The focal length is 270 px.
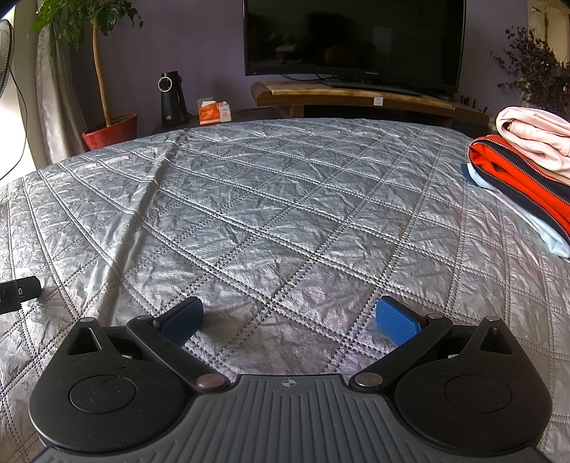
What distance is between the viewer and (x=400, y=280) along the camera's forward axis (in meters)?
0.175

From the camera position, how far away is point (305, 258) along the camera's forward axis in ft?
0.635

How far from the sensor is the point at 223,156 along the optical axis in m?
0.350

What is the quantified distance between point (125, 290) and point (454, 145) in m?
0.571

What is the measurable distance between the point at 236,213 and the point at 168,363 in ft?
0.609

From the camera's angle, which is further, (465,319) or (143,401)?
(465,319)

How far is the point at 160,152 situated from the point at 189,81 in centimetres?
102.2

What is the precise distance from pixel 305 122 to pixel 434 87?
1.061 meters

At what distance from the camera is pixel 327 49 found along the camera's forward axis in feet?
2.885

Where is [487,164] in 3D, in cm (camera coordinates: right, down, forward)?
(22.6, -8.8, 23.4)

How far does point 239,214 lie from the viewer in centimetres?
23.7

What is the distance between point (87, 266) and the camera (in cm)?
18.2

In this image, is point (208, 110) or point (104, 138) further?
point (208, 110)

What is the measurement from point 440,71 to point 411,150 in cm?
107.5

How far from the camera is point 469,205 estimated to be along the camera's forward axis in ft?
0.843

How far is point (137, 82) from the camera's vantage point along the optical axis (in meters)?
1.013

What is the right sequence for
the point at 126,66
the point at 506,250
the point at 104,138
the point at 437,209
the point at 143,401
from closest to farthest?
the point at 143,401 → the point at 506,250 → the point at 437,209 → the point at 104,138 → the point at 126,66

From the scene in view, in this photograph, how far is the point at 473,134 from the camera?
41.41 inches

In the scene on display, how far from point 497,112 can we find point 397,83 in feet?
3.470

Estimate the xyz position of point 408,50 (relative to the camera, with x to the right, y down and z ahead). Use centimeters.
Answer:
(54.1, -87.5, 90.1)

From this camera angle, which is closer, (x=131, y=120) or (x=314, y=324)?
(x=314, y=324)

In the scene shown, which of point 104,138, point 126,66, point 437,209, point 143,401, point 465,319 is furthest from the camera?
point 126,66

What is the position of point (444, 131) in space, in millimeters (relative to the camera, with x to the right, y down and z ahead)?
(360, -257, 510)
